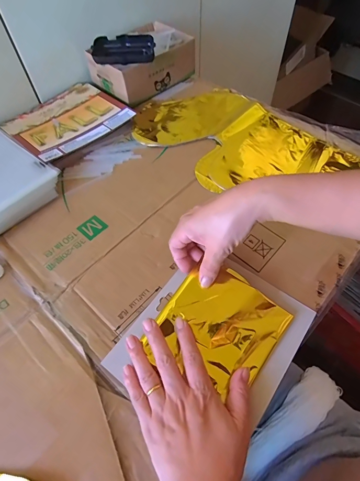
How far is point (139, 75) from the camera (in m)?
0.564
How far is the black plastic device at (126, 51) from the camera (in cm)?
52.5
